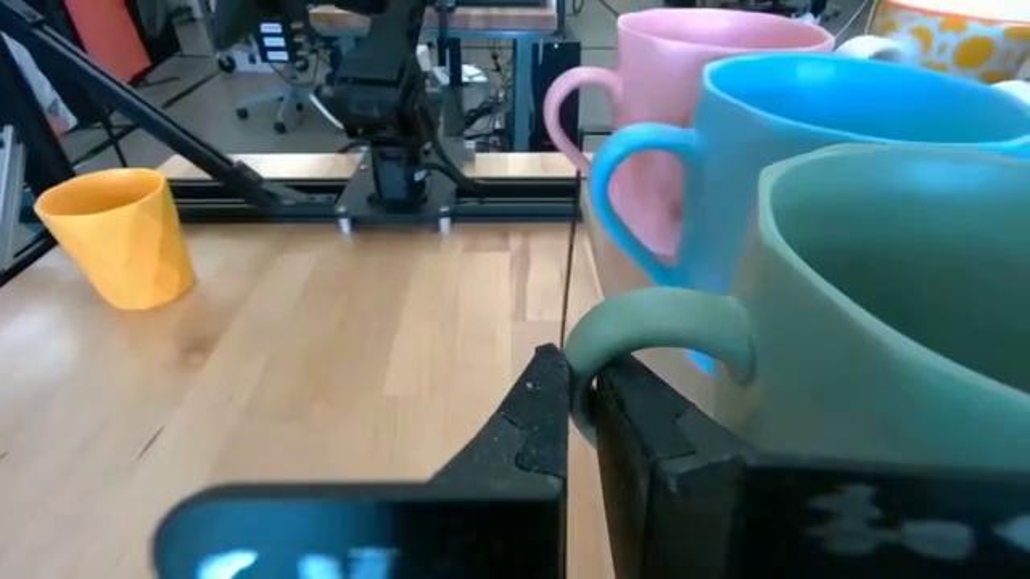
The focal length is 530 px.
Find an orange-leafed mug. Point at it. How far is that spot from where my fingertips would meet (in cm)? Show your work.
Where the fingertips would meet: pixel (567, 378), depth ≈ 10.9 cm
Orange-leafed mug: pixel (108, 216), depth ≈ 38.9 cm
Forward = object depth - fingertip depth = 38.9 - 10.9 = 28.0 cm
Right of the fingertips ≈ -31.5 cm
Down from the fingertips ≈ -7.3 cm
Total distance = sqrt(forward^2 + right^2 + down^2) = sqrt(28.0^2 + (-31.5)^2 + (-7.3)^2) = 42.8 cm
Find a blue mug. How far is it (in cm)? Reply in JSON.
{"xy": [792, 103], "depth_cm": 18.8}
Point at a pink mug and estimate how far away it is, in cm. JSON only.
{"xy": [702, 31], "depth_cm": 25.5}
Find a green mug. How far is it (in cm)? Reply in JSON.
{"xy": [863, 335], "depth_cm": 7.0}
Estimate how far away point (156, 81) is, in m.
3.505
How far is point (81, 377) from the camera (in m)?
0.384
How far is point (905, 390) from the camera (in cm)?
6.7
